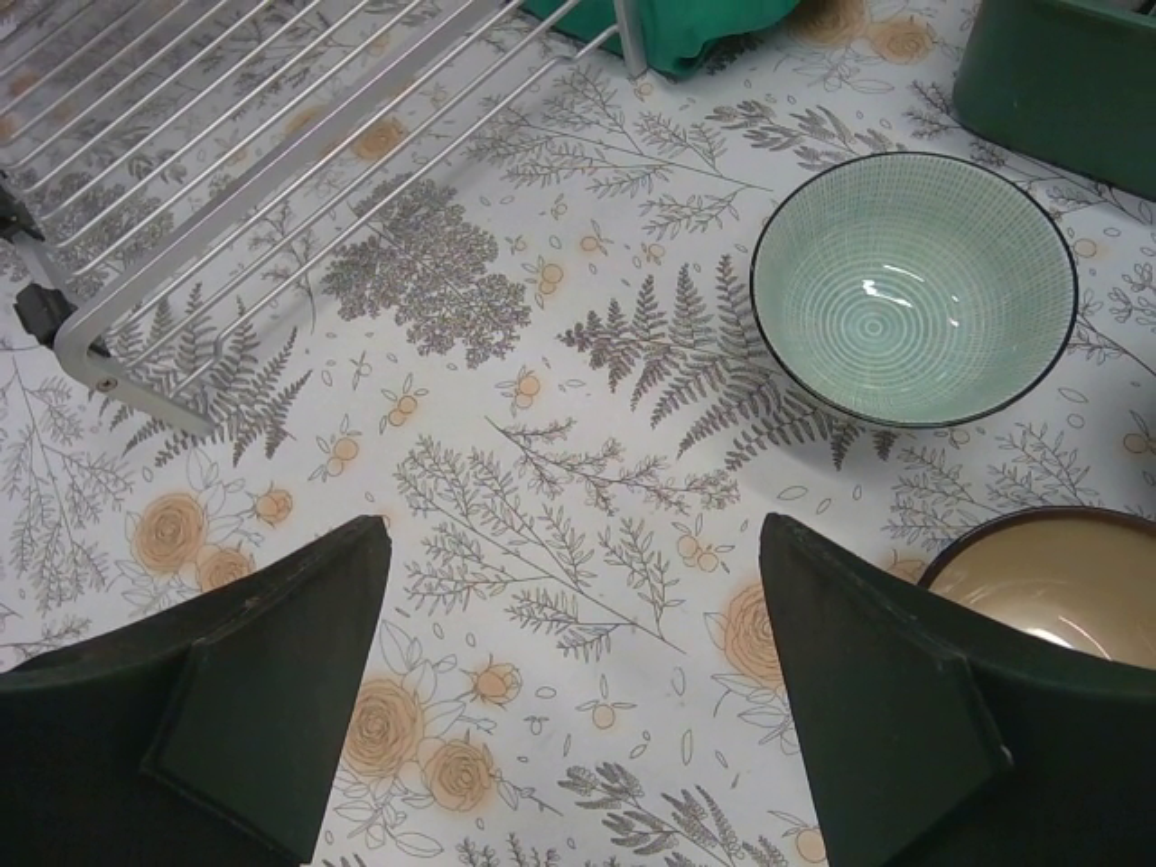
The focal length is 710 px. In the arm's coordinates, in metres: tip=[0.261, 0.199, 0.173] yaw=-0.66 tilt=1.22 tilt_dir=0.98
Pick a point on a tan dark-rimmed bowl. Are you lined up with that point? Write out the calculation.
Tan dark-rimmed bowl: pixel (1048, 586)
Spot straight below the gripper: (647, 613)
Error right in the image ≈ 0.142 m
Error up in the image ≈ 0.003 m
Image right, in the arm's axes = (cos(yaw), sin(yaw)) = (cos(-0.66), sin(-0.66)) = (0.790, -0.613)
Image up, in the arm's axes = (-sin(yaw), cos(yaw)) = (0.613, 0.790)
Move = error right × image right + error up × image up = 0.142 × (0.790, -0.613) + 0.003 × (0.613, 0.790) = (0.114, -0.085) m
Target = tip + move = (0.261, 0.199) + (0.114, -0.085) = (0.375, 0.114) m
Length of the move = √(0.114² + (-0.085)²) = 0.142 m
Lined up (within 0.02 m)? 0.142 ≥ 0.02, so no
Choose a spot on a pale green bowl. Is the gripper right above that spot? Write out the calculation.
Pale green bowl: pixel (913, 291)
Spot straight below the gripper: (647, 613)
Error right in the image ≈ 0.118 m
Error up in the image ≈ 0.127 m
Image right, in the arm's axes = (cos(yaw), sin(yaw)) = (cos(-0.66), sin(-0.66)) = (0.790, -0.613)
Image up, in the arm's axes = (-sin(yaw), cos(yaw)) = (0.613, 0.790)
Move = error right × image right + error up × image up = 0.118 × (0.790, -0.613) + 0.127 × (0.613, 0.790) = (0.171, 0.028) m
Target = tip + move = (0.261, 0.199) + (0.171, 0.028) = (0.432, 0.227) m
Length of the move = √(0.171² + 0.028²) = 0.173 m
Lined up (within 0.02 m)? 0.173 ≥ 0.02, so no
